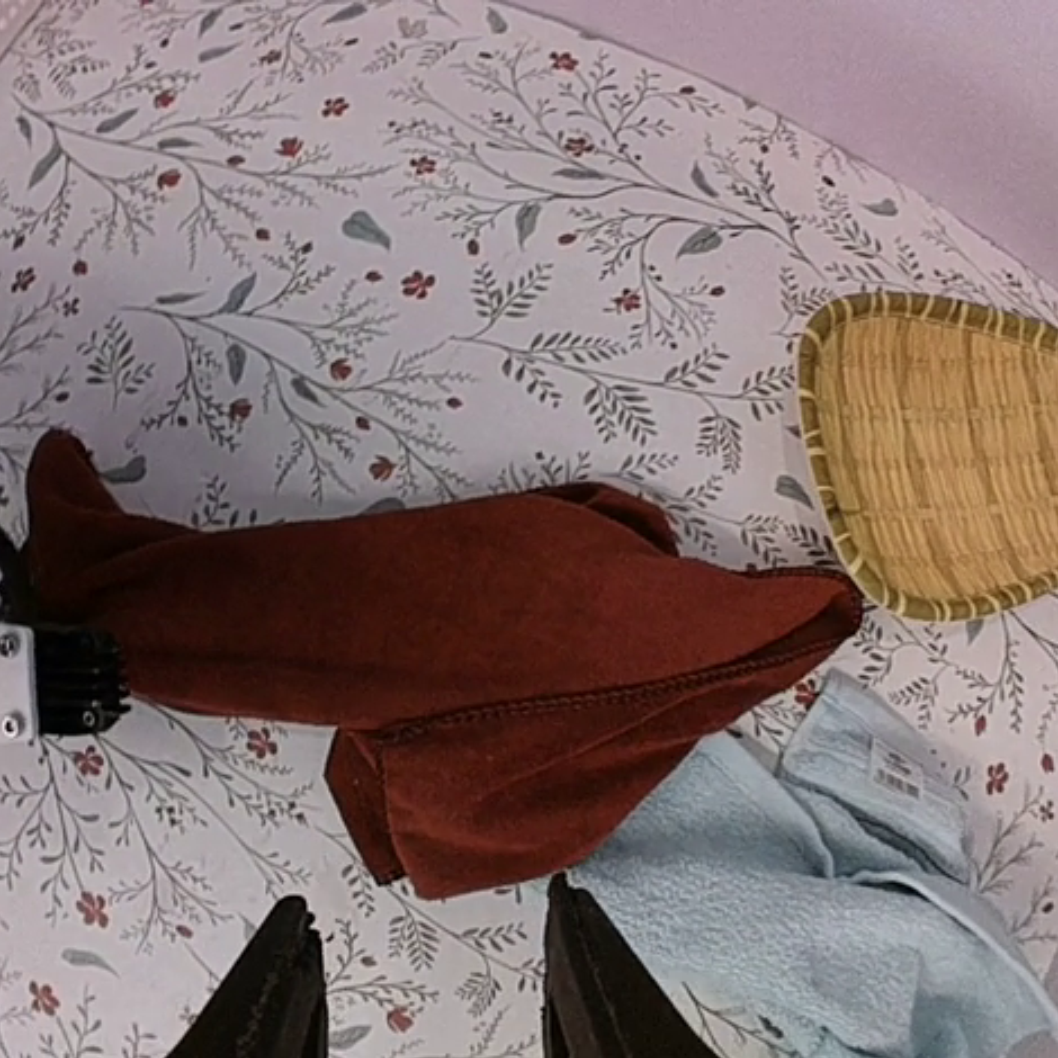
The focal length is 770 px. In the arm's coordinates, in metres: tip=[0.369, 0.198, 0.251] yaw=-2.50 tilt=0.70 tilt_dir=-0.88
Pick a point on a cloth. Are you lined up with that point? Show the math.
Cloth: at (516, 658)
Where the gripper would land if it went straight down: (455, 798)
Gap right in the image ~ 0.026 m
Gap up in the image ~ 0.057 m
Image right, in the arm's axes = (cos(yaw), sin(yaw)) = (cos(-2.50), sin(-2.50)) = (-0.801, -0.598)
Image up, in the arm's axes = (-sin(yaw), cos(yaw)) = (0.598, -0.801)
Move = gap right * image right + gap up * image up = 0.026 * (-0.801, -0.598) + 0.057 * (0.598, -0.801) = (0.013, -0.061) m
Target = tip + move = (0.369, 0.198) + (0.013, -0.061) = (0.382, 0.137) m
Length of the move = sqrt(0.013**2 + (-0.061)**2) = 0.062 m
Lined up (within 0.02 m)? 0.062 >= 0.02, so no
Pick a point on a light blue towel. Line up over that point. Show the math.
Light blue towel: at (807, 894)
Where the gripper would land if it went straight down: (455, 798)
Gap right in the image ~ 0.136 m
Gap up in the image ~ -0.048 m
Image right, in the arm's axes = (cos(yaw), sin(yaw)) = (cos(-2.50), sin(-2.50)) = (-0.801, -0.598)
Image up, in the arm's axes = (-sin(yaw), cos(yaw)) = (0.598, -0.801)
Move = gap right * image right + gap up * image up = 0.136 * (-0.801, -0.598) + (-0.048) * (0.598, -0.801) = (-0.138, -0.043) m
Target = tip + move = (0.369, 0.198) + (-0.138, -0.043) = (0.231, 0.155) m
Length of the move = sqrt((-0.138)**2 + (-0.043)**2) = 0.145 m
Lined up before moving (within 0.02 m)? 0.145 >= 0.02, so no
